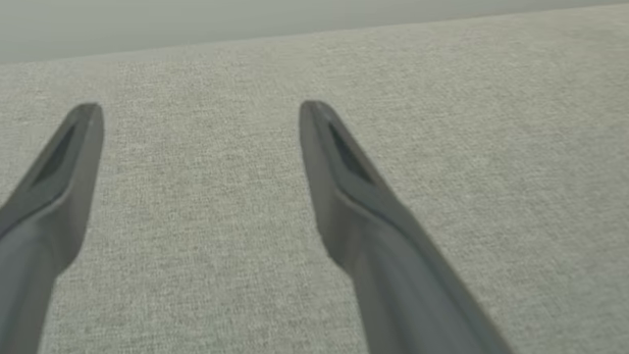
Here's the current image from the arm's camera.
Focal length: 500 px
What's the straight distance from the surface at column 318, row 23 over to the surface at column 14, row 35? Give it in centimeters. 38.1 centimeters
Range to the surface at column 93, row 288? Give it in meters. 0.195 meters
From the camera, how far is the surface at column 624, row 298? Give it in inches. 8.9 inches
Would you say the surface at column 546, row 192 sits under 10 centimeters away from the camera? no
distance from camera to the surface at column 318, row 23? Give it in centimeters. 62.6 centimeters
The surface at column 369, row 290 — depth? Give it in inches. 3.2 inches
